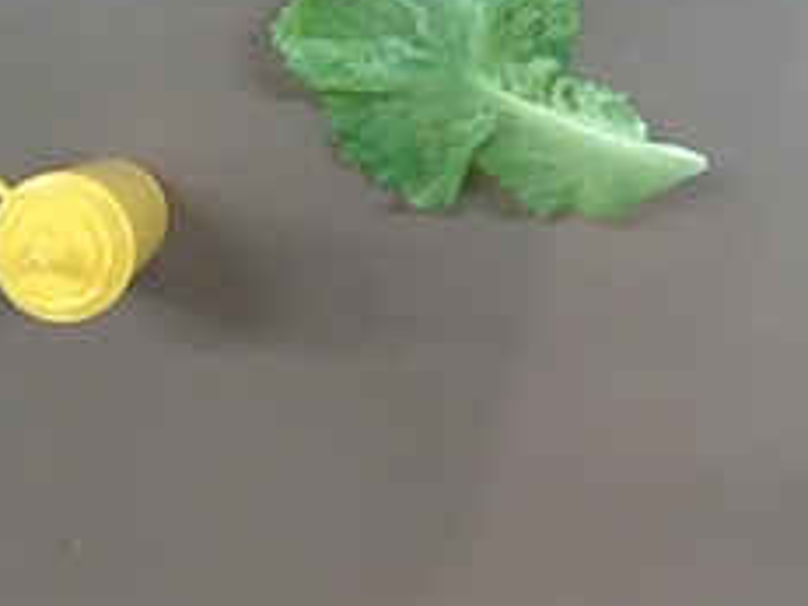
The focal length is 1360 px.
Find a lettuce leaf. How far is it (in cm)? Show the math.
Pixel: (477, 50)
Endpoints: (351, 163), (579, 6)
Apparent span = √((579 - 351)² + (163 - 6)²) = 277 px
Actual span ≈ 10.9 cm
Depth = focal length · actual span / apparent span = 1360 · 10.9 / 277 = 53.5 cm
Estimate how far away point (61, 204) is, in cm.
42.4
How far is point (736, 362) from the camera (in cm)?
57.7
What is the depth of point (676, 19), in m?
0.543
